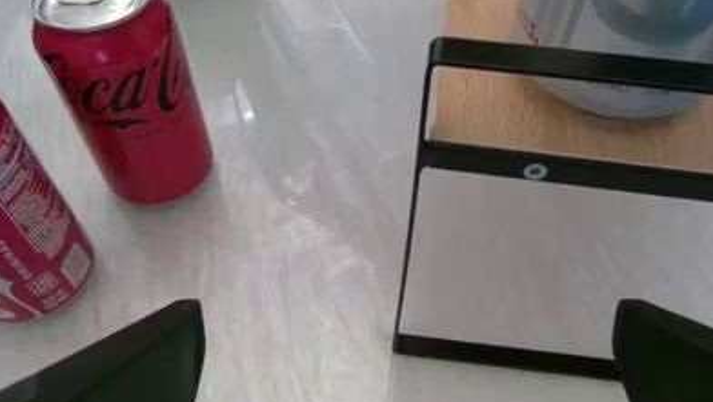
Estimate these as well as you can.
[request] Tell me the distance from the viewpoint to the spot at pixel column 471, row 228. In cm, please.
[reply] 20.6 cm
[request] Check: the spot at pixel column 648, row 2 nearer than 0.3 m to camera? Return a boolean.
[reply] true
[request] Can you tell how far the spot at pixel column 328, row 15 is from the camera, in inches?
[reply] 18.3 in
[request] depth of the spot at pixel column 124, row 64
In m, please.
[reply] 0.269 m
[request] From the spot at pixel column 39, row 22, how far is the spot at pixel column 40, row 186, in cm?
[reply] 7.2 cm
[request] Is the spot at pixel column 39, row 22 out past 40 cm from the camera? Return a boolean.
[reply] false
